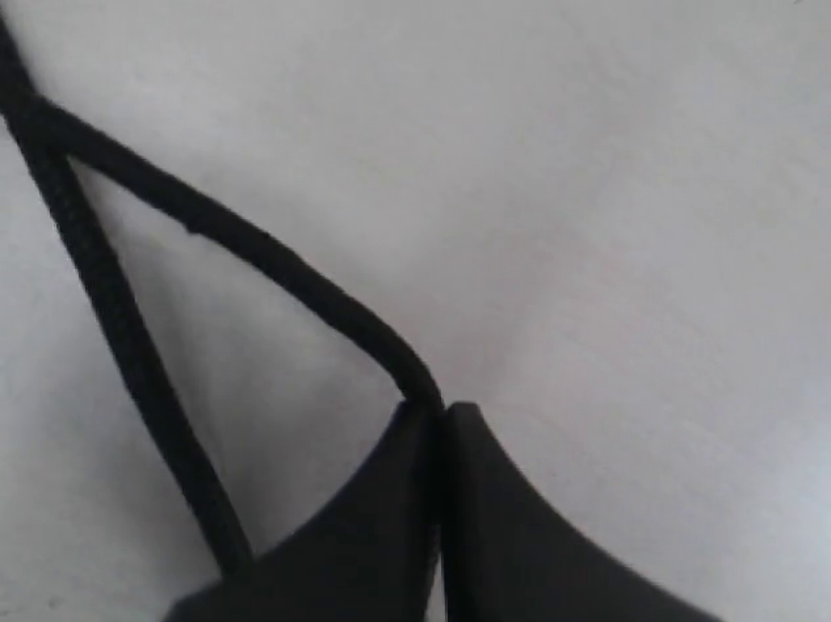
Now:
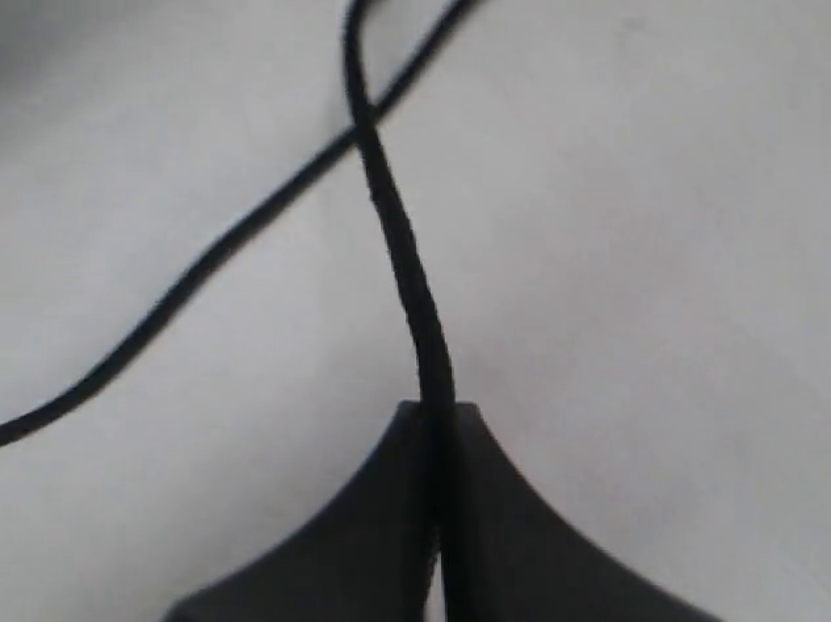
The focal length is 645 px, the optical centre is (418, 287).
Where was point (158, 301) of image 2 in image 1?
out of view
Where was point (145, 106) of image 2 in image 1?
out of view
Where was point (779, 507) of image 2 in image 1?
[629, 493]
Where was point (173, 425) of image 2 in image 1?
out of view
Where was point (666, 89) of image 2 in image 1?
out of view
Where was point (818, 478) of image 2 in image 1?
[690, 427]
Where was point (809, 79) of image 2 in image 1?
out of view
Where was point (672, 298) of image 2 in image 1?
[382, 179]
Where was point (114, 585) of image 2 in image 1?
out of view
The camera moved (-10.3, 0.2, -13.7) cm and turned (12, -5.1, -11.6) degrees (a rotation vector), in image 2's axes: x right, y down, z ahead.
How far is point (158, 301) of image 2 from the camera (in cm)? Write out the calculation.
Match in image 1: out of view, so can't triangulate
Depth ≈ 22.9 cm
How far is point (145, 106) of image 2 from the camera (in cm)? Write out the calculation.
Match in image 1: out of view, so can't triangulate
Depth ≈ 23.6 cm
